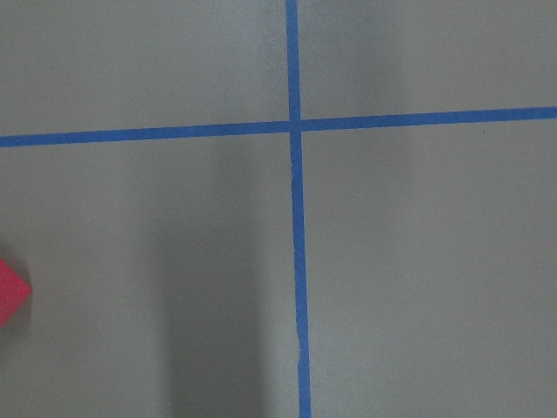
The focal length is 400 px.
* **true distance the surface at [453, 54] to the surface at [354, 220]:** 17 centimetres
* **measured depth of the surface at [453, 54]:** 35 centimetres
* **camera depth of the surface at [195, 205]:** 36 centimetres
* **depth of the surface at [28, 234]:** 37 centimetres
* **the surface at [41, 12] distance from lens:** 37 centimetres
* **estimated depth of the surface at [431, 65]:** 35 centimetres
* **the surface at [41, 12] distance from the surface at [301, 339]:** 38 centimetres
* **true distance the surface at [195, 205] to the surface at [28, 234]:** 16 centimetres
